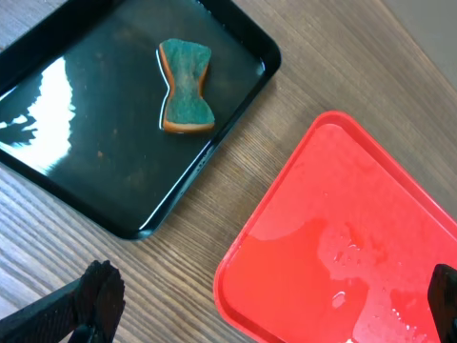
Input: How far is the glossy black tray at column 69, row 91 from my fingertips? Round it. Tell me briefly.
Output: About 30 centimeters.
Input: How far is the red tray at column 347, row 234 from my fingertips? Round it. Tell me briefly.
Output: About 34 centimeters.
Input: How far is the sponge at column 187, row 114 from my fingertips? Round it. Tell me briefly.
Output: About 25 centimeters.
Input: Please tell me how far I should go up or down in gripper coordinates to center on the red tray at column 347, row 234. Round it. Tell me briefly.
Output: It's 19 centimeters down in the gripper's frame.
